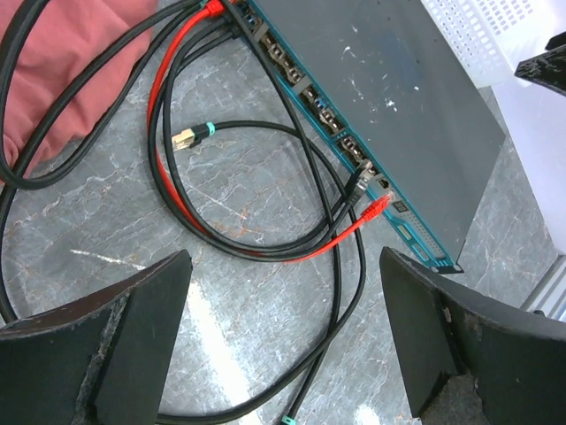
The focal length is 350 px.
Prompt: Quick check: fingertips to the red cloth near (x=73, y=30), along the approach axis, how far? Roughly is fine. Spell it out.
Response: sixteen centimetres

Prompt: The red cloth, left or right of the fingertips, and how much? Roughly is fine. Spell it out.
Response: left by fourteen centimetres

